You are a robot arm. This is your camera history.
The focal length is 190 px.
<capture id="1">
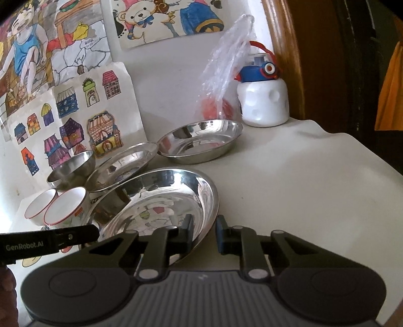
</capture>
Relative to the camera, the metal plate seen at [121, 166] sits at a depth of 0.353 meters.
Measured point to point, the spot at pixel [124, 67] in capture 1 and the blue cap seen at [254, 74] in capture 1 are 0.274 meters apart.
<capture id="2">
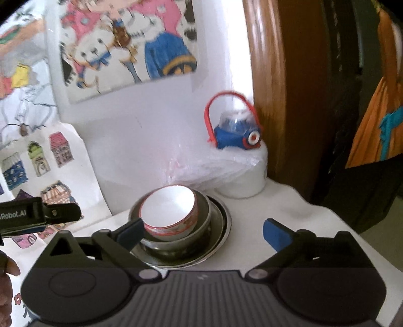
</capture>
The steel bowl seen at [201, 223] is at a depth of 0.249 meters.
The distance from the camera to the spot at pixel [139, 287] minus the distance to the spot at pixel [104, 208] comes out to -0.296 meters.
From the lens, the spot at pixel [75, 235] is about 0.310 meters away.
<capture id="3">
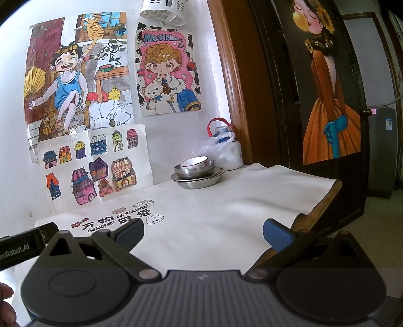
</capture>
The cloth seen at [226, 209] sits 0.378 meters from the camera.
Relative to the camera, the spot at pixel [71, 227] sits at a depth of 0.366 meters.
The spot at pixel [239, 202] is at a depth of 0.396 meters.
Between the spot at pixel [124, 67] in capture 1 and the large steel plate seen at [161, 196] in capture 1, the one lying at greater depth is the spot at pixel [124, 67] in capture 1.
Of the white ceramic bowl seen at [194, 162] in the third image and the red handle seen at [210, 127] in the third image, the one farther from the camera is the red handle.
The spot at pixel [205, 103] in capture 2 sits 0.383 meters from the camera.
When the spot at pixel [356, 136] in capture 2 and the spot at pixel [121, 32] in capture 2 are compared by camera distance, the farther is the spot at pixel [356, 136] in capture 2.
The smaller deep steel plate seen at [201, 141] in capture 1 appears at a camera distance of 0.352 meters.
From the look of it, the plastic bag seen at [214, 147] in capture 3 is 0.596 meters from the camera.
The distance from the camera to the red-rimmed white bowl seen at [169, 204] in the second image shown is 0.270 meters.
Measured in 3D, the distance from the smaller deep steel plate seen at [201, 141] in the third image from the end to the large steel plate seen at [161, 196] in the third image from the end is 0.167 meters.
